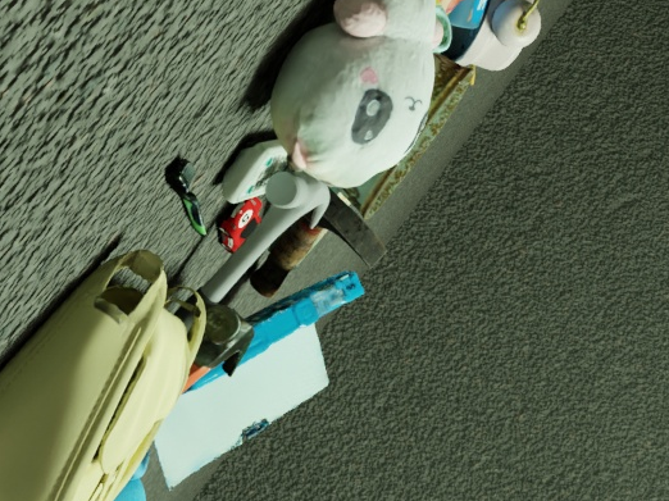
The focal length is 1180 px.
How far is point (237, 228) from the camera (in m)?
0.99
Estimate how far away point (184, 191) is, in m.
0.81
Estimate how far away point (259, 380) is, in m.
1.10
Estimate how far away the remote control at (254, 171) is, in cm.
91.8
